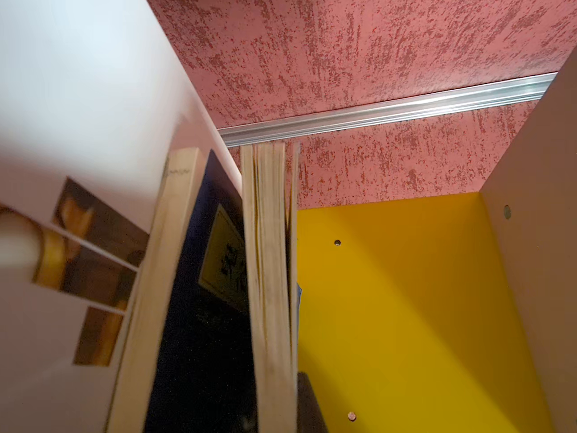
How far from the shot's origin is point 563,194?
17.6cm

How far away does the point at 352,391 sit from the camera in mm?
219

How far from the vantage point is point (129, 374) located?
78 millimetres

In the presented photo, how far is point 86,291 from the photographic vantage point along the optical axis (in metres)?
0.070

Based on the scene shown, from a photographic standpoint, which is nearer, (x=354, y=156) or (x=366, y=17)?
(x=366, y=17)

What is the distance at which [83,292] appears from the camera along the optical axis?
6.9 centimetres

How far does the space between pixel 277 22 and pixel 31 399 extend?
434 mm

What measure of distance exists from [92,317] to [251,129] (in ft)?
2.168

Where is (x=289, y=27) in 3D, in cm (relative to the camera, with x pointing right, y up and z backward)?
(0.0, 23.6, -40.6)

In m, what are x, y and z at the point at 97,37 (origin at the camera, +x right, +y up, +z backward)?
(-0.051, 0.045, -0.079)

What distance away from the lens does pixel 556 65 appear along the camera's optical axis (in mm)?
574

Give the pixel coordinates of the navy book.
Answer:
(222,255)

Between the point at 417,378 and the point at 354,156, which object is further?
the point at 354,156

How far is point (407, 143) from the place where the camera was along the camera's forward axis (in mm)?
663

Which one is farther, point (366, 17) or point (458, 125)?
point (458, 125)

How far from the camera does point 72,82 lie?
6.9 cm

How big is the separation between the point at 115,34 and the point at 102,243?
5.7 centimetres

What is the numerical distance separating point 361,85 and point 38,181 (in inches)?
23.13
